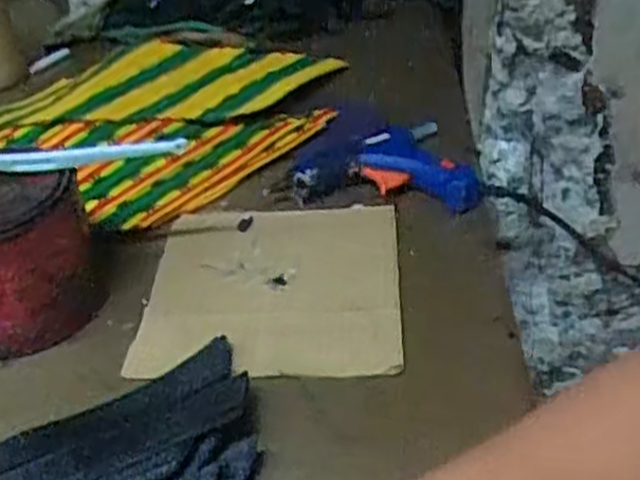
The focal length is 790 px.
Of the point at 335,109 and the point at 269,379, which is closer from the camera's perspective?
the point at 269,379

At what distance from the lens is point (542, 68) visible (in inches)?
19.19

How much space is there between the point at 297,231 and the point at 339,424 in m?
0.167

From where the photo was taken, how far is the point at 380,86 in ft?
3.418

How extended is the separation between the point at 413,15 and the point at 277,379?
51.5 cm

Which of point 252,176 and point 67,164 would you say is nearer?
point 67,164

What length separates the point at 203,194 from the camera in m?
0.569

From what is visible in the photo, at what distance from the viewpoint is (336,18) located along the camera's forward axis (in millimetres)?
926

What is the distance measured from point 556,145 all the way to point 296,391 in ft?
0.809

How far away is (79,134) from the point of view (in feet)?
2.075

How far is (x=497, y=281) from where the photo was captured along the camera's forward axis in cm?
49.4

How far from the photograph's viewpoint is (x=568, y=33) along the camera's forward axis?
45.3 centimetres

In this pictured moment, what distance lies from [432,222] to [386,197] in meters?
0.036

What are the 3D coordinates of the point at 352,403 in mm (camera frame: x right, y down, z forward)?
(17, 84, 405)

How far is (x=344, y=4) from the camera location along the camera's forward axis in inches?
35.26

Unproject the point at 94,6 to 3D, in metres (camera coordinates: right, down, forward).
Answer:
(-0.265, -0.275, 0.913)

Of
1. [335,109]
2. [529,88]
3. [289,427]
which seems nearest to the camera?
[289,427]

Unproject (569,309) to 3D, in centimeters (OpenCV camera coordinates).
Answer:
(17.9, 5.0, 57.3)

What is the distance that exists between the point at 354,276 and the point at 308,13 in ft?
1.728

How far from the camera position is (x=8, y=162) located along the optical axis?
45.5cm

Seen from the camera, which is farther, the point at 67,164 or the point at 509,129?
the point at 509,129

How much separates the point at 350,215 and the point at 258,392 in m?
0.171

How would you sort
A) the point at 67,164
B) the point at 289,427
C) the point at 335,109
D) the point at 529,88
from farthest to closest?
the point at 335,109 → the point at 529,88 → the point at 67,164 → the point at 289,427
